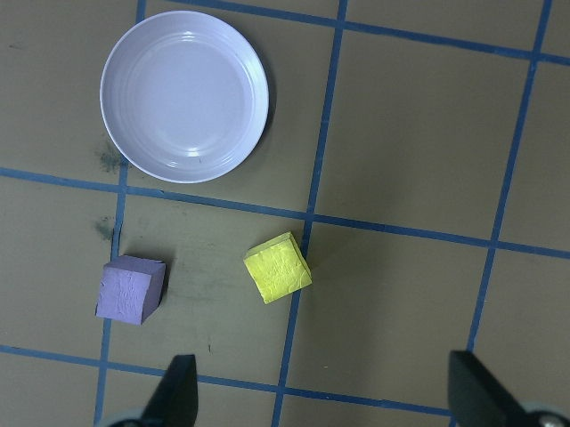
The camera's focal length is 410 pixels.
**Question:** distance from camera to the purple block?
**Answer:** Roughly 47.5 cm

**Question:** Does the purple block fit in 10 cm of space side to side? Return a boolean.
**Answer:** True

